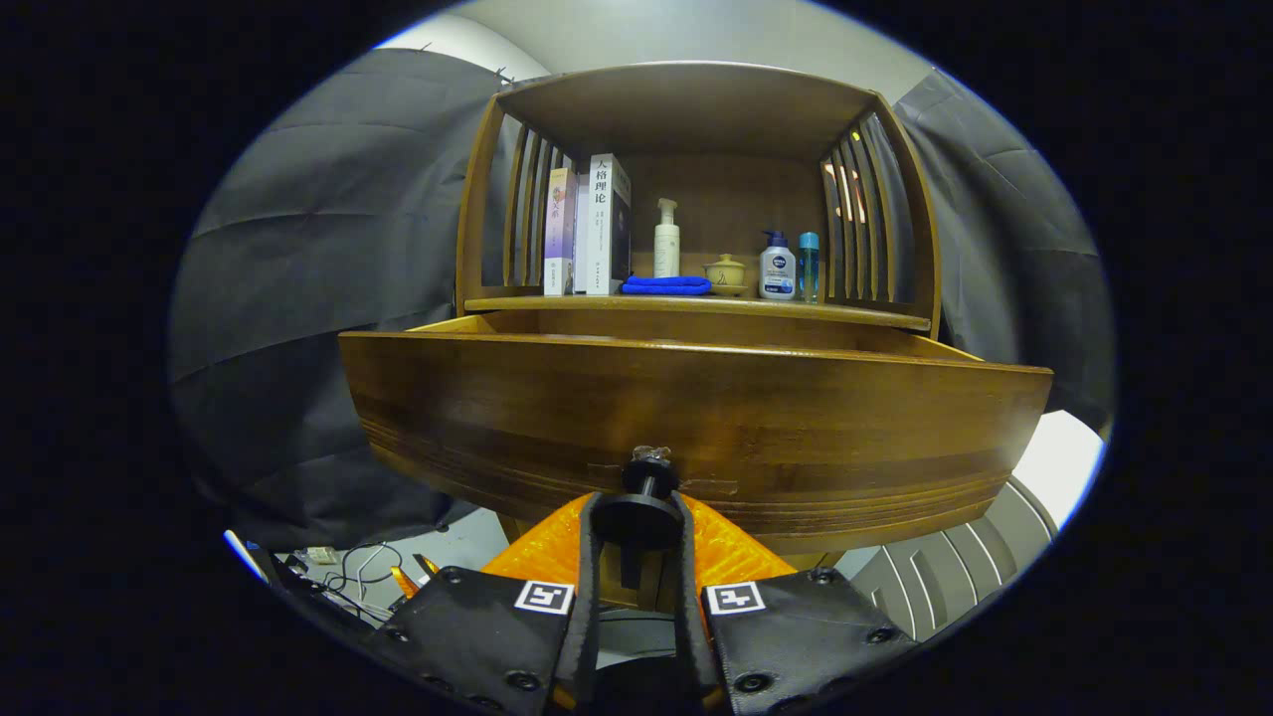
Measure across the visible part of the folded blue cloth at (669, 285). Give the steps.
Physical size ≈ 13.5 cm
Edges: (622, 285), (711, 286)
Apparent size = √((711 - 622)² + (286 - 285)²) = 89 px
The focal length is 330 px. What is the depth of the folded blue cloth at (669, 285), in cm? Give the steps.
Distance from the camera = focal length × physical size / apparent size = 330 × 13.5 / 89 = 50.1 cm
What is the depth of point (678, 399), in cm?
13.7
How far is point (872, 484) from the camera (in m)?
0.135
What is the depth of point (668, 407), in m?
0.139
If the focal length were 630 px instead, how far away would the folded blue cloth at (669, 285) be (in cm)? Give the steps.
Distance from the camera = focal length × physical size / apparent size = 630 × 13.5 / 89 = 95.6 cm
